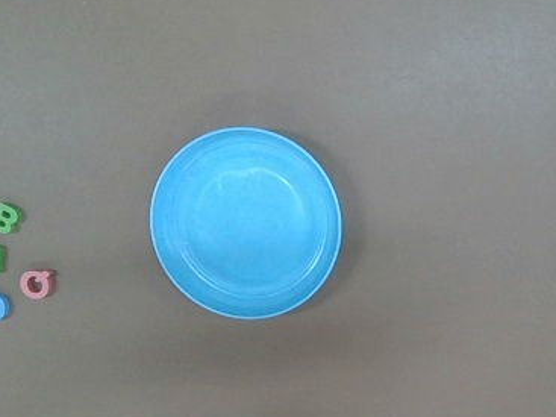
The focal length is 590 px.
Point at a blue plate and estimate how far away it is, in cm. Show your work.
Location: (246, 216)
Edge pixels: (150, 222), (340, 222)
Span in pixels = 340 - 150 = 190 px
Physical span ≈ 19.6 cm
Distance = focal length · physical span / span in pixels = 590 · 19.6 / 190 = 60.9 cm
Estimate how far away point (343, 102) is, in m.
0.595
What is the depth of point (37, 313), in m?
0.659
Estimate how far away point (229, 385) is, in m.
0.666
